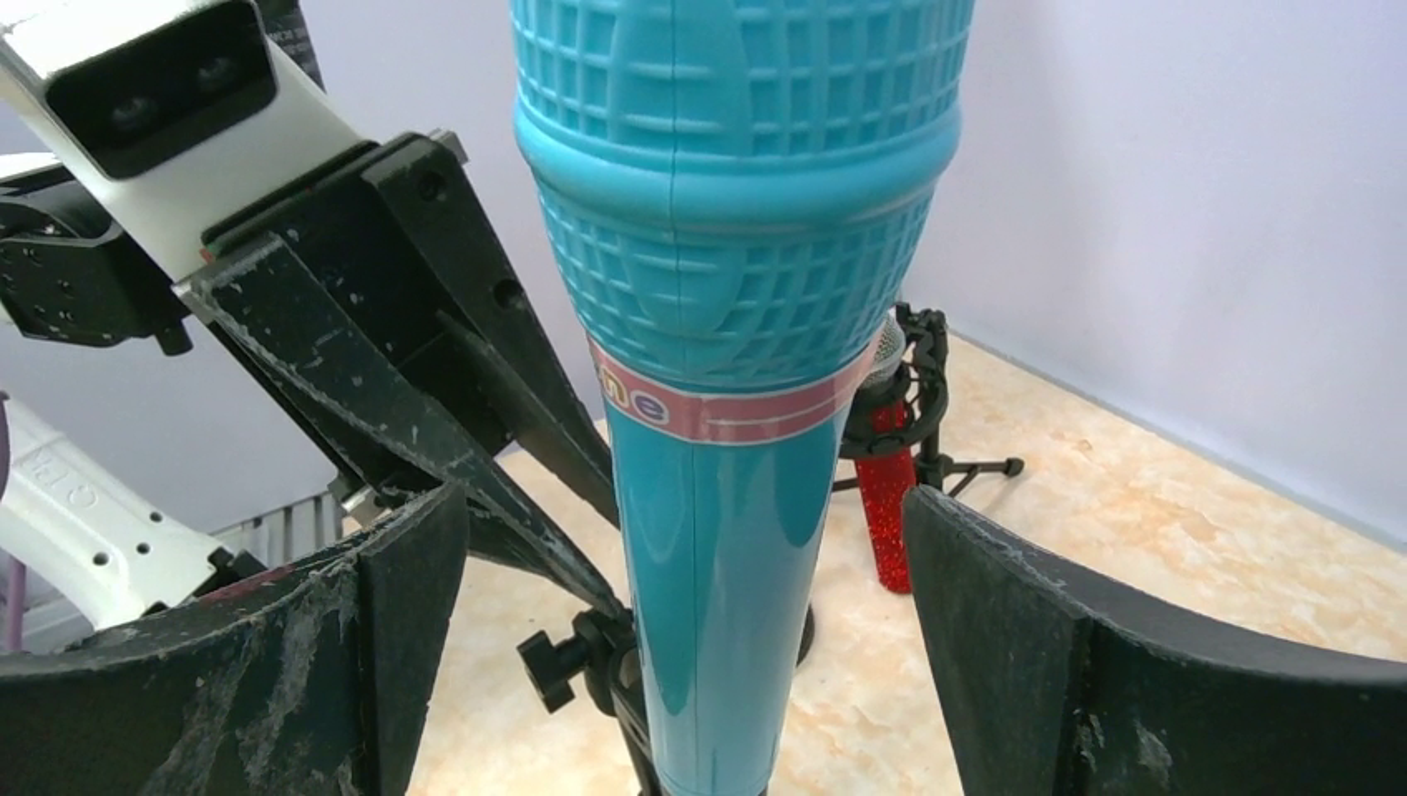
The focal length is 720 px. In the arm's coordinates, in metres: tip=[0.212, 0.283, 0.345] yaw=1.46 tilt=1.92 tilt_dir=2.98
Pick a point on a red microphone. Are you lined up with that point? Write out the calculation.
Red microphone: at (886, 516)
Spot straight below the gripper: below the picture
Gap right in the picture ≈ 0.107 m
Gap up in the picture ≈ 0.281 m
Picture right, in the arm's axes = (cos(yaw), sin(yaw)) = (cos(1.46), sin(1.46)) = (0.111, 0.994)
Picture up, in the arm's axes = (-sin(yaw), cos(yaw)) = (-0.994, 0.111)
Move = gap right * picture right + gap up * picture up = 0.107 * (0.111, 0.994) + 0.281 * (-0.994, 0.111) = (-0.267, 0.138) m
Target = tip + move = (0.212, 0.283) + (-0.267, 0.138) = (-0.055, 0.421) m
Length of the move = sqrt((-0.267)^2 + 0.138^2) = 0.301 m
Lined up (within 0.02 m)? 0.301 >= 0.02, so no
